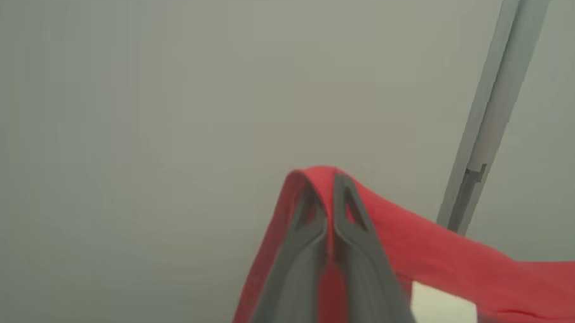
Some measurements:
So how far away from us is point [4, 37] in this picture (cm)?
33.6
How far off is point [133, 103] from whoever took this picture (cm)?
37.7
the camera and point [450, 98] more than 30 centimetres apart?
yes
